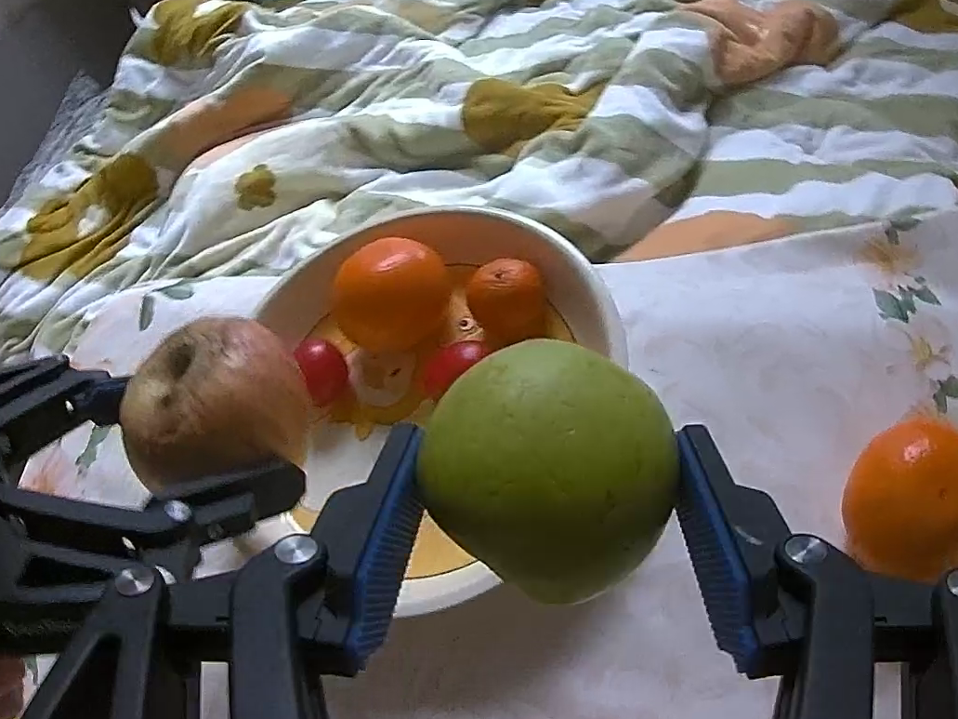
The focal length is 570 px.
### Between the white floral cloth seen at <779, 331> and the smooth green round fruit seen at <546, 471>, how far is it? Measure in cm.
18.9 centimetres

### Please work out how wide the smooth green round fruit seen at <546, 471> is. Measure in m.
Roughly 0.049 metres.

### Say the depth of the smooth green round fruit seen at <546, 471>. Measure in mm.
It's 93 millimetres away.

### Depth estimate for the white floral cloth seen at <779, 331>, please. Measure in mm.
248 millimetres from the camera.

